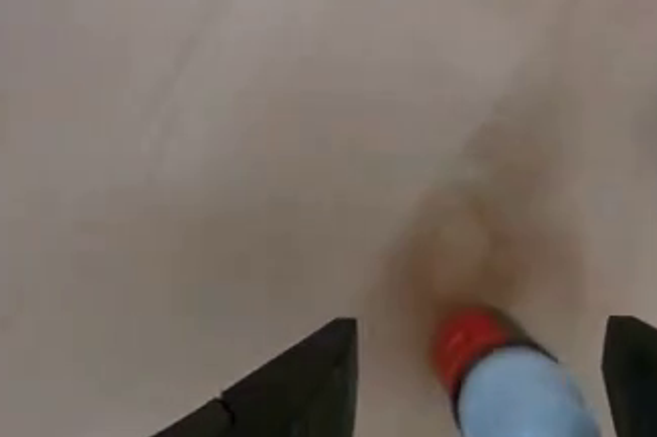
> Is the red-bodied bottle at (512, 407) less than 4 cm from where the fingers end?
Yes
